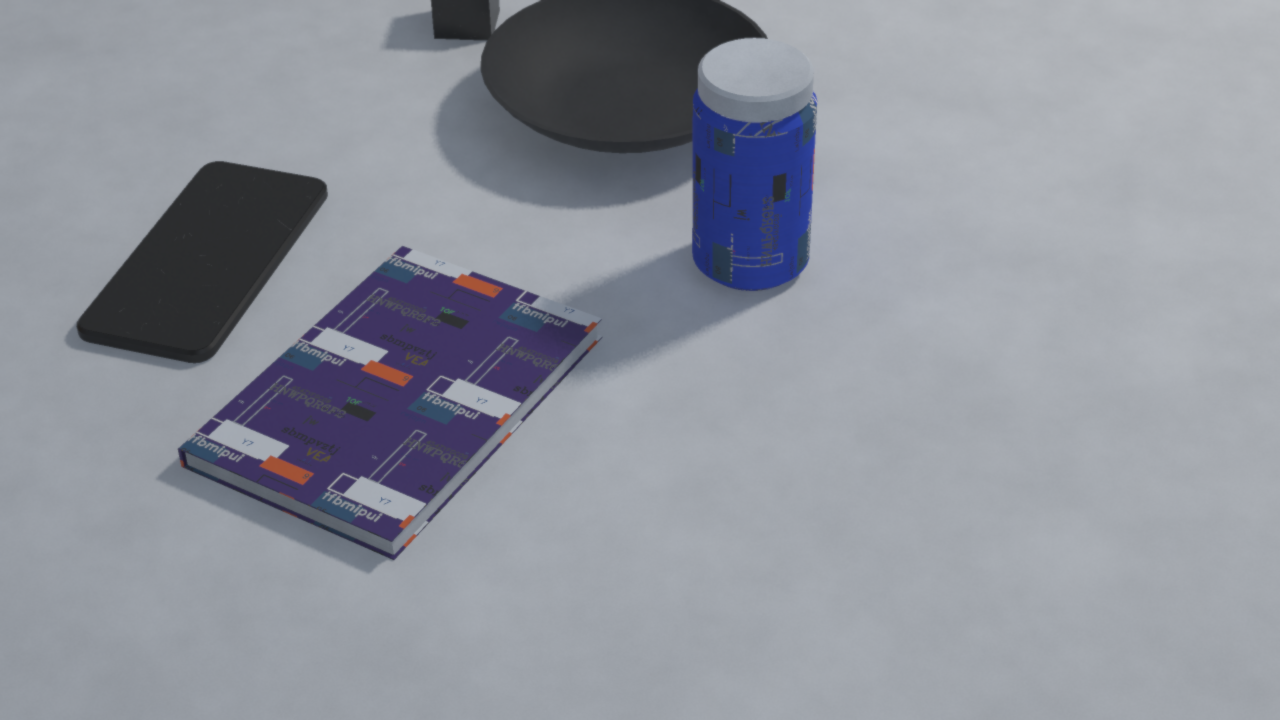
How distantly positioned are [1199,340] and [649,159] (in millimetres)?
321

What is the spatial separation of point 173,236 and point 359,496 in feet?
0.781

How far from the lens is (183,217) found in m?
1.122

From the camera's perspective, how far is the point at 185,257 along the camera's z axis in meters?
1.095

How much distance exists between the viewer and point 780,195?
3.402 feet

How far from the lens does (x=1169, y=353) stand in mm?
1038

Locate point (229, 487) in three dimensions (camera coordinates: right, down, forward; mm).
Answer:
(-192, 60, 972)

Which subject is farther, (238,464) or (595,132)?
(595,132)

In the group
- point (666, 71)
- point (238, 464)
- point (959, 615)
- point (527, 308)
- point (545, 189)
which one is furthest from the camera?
point (666, 71)

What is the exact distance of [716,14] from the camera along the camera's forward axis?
1.238m

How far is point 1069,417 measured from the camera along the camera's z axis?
1003 millimetres

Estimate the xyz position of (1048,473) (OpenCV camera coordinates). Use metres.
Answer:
(0.191, 0.053, 0.973)

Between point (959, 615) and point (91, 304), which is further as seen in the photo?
point (91, 304)

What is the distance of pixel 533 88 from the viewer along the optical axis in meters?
1.213

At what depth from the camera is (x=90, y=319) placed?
3.466 ft

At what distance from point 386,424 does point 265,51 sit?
37.0 centimetres

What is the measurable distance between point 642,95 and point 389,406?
1.006 ft
